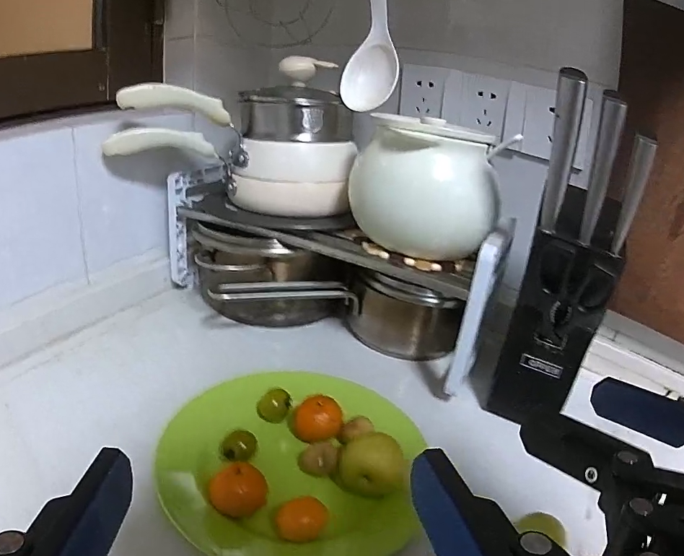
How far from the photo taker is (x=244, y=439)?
0.321m

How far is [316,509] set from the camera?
0.266 metres

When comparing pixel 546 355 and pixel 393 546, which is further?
pixel 546 355

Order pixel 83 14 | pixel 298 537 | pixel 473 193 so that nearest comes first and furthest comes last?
pixel 298 537 → pixel 473 193 → pixel 83 14

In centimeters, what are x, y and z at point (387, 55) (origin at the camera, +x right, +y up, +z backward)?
(5.9, 25.5, -46.3)

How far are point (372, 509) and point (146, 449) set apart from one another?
0.193m

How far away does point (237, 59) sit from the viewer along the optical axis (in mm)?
547

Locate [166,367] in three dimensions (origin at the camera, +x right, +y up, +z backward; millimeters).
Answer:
(-184, -93, -434)

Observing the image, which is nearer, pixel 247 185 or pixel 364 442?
pixel 364 442

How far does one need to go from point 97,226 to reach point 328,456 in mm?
386

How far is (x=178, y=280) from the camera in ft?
1.909

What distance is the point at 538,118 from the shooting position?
1.613 ft

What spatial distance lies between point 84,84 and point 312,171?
1.049 feet

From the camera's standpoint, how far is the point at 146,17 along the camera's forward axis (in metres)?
0.505

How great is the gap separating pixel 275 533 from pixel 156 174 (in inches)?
18.06

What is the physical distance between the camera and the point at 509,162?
53.5 centimetres

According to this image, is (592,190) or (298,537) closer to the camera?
(298,537)

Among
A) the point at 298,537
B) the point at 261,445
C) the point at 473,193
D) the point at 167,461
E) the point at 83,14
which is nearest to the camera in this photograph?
the point at 298,537

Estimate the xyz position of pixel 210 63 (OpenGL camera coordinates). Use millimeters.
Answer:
(-168, 301, -544)

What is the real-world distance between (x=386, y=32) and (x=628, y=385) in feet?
1.448

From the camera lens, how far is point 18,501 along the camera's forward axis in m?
0.241

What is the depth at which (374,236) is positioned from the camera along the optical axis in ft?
1.420

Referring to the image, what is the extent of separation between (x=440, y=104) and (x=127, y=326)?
1.616 ft
